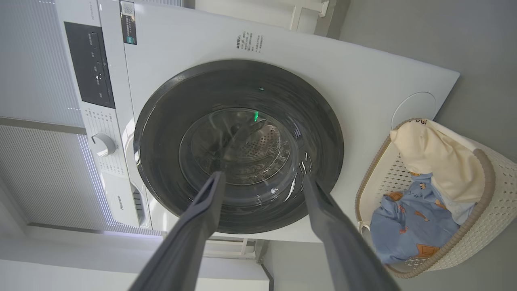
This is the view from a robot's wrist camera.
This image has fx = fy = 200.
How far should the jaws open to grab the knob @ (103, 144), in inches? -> 2.0 inches.
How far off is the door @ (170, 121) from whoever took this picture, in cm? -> 39.0 centimetres.
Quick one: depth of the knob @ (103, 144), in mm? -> 436 millimetres.
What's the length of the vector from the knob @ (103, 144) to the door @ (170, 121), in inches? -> 7.3 inches.
